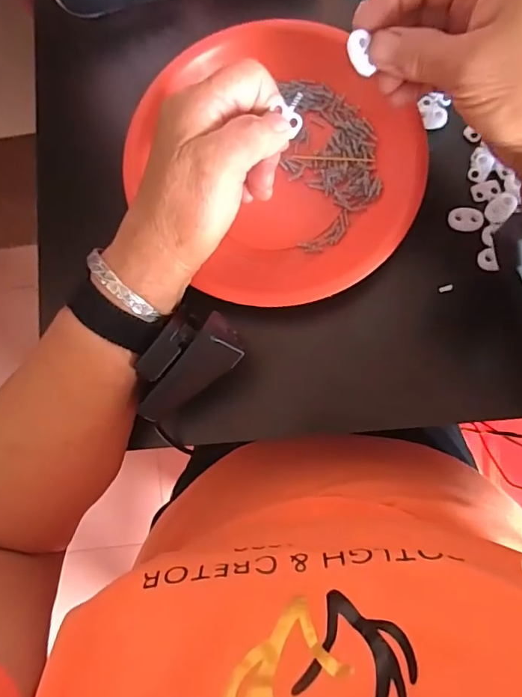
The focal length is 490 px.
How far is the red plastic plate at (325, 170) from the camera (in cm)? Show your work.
Edges: (121, 162), (428, 162)
Physical size ≈ 20.9 cm
Size in pixels = 428 - 121 = 307 px
Distance from the camera = focal length · physical size / size in pixels = 490 · 20.9 / 307 = 33.4 cm
